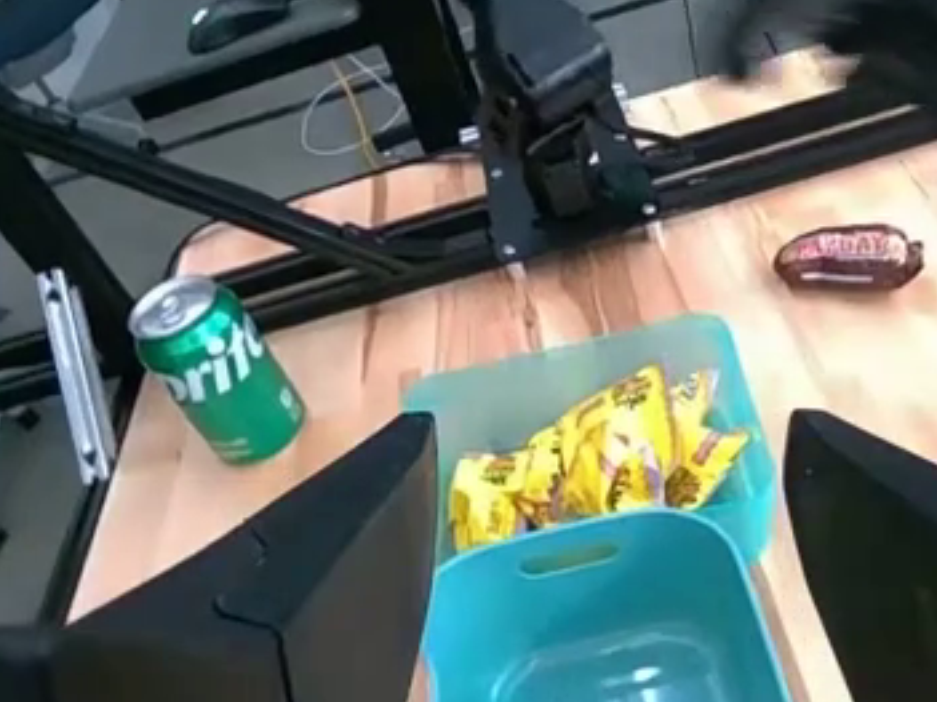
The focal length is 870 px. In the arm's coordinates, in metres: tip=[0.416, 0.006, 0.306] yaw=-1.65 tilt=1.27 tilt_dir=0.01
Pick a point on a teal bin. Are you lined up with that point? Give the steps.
Teal bin: at (599, 649)
Where the gripper would land, going straight down: below the image
Error right in the image ~ -0.064 m
Error up in the image ~ 0.145 m
Image right, in the arm's axes = (cos(yaw), sin(yaw)) = (cos(-1.65), sin(-1.65)) = (-0.079, -0.997)
Image up, in the arm's axes = (-sin(yaw), cos(yaw)) = (0.997, -0.079)
Move = error right * image right + error up * image up = -0.064 * (-0.079, -0.997) + 0.145 * (0.997, -0.079) = (0.150, 0.052) m
Goal = tip + move = (0.416, 0.006) + (0.150, 0.052) = (0.566, 0.058) m
Length of the move = sqrt(0.150**2 + 0.052**2) = 0.159 m
Lined up (within 0.02 m)? 0.159 >= 0.02, so no
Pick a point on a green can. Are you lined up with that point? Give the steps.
Green can: at (209, 356)
Where the gripper would land, going straight down: below the image
Error right in the image ~ -0.268 m
Error up in the image ~ 0.302 m
Image right, in the arm's axes = (cos(yaw), sin(yaw)) = (cos(-1.65), sin(-1.65)) = (-0.079, -0.997)
Image up, in the arm's axes = (-sin(yaw), cos(yaw)) = (0.997, -0.079)
Move = error right * image right + error up * image up = -0.268 * (-0.079, -0.997) + 0.302 * (0.997, -0.079) = (0.322, 0.243) m
Goal = tip + move = (0.416, 0.006) + (0.322, 0.243) = (0.738, 0.249) m
Length of the move = sqrt(0.322**2 + 0.243**2) = 0.403 m
Lined up (within 0.02 m)? 0.403 >= 0.02, so no
